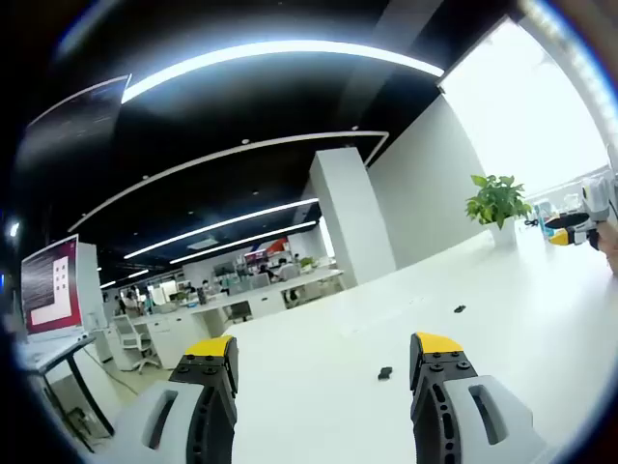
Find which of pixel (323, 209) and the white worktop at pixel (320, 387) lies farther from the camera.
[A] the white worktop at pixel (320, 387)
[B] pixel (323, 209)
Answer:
B
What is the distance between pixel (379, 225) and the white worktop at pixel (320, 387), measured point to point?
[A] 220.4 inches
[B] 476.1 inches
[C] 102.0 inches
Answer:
C
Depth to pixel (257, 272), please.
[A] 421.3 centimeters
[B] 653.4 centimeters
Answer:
A
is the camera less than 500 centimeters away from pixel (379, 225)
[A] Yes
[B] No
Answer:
A
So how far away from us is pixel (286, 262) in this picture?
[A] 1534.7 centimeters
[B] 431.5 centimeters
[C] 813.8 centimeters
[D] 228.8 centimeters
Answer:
B
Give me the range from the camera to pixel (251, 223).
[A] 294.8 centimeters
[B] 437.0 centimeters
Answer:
B
